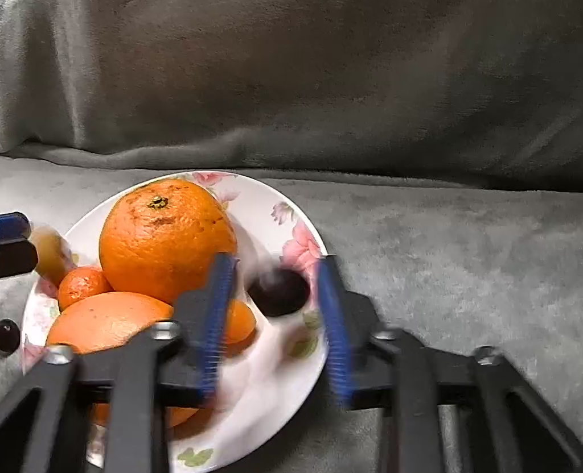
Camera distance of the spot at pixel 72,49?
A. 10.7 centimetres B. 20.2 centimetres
B.
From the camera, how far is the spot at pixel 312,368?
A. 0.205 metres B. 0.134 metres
B.
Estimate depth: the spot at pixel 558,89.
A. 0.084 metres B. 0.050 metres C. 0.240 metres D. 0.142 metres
D.
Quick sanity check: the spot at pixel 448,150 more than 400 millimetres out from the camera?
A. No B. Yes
A.
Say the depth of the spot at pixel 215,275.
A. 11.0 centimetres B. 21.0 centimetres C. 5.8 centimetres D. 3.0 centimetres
A.
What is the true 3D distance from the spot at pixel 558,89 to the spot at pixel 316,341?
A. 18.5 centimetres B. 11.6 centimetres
A.
